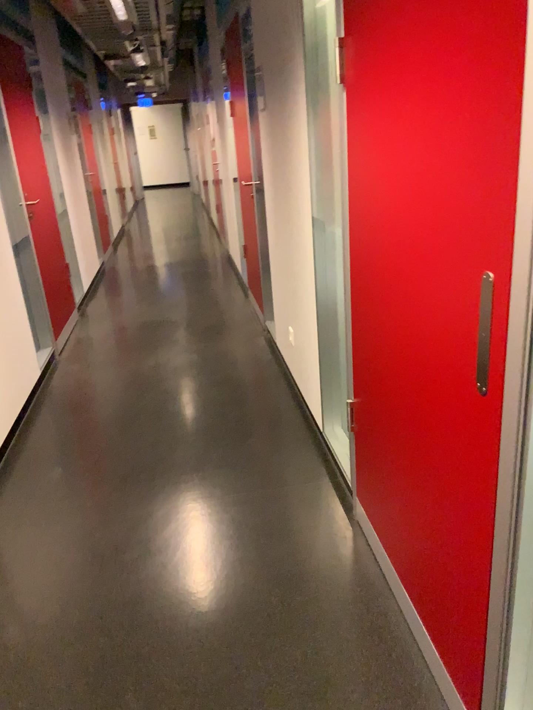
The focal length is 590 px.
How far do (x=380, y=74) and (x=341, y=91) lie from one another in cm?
50

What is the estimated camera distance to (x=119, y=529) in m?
2.29

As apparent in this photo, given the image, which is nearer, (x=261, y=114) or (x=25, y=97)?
(x=261, y=114)

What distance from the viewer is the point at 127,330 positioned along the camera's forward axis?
4707 millimetres

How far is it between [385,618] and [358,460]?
52 centimetres

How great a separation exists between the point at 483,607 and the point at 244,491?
1.37m

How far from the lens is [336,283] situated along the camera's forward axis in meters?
2.26

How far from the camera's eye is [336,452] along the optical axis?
2.53 metres

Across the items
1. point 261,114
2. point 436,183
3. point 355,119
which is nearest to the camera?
point 436,183

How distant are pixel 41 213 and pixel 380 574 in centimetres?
347

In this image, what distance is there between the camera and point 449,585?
1376 millimetres

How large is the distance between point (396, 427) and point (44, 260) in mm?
3332

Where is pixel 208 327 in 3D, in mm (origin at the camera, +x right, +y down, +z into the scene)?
(-447, -156, 4609)

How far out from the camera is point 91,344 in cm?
447

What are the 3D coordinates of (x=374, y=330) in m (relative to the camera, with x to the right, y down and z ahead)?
(0.32, -0.05, 1.71)

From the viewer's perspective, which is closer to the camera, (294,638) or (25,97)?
(294,638)

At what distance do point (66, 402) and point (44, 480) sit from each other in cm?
86

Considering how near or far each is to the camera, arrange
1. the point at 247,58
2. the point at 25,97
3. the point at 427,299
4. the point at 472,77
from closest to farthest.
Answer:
the point at 472,77 → the point at 427,299 → the point at 247,58 → the point at 25,97

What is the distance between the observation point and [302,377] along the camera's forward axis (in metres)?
2.83

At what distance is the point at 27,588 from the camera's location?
6.64ft

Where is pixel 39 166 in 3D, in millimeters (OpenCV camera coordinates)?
(-1600, -1279, 4164)

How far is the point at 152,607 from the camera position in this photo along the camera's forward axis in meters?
1.89
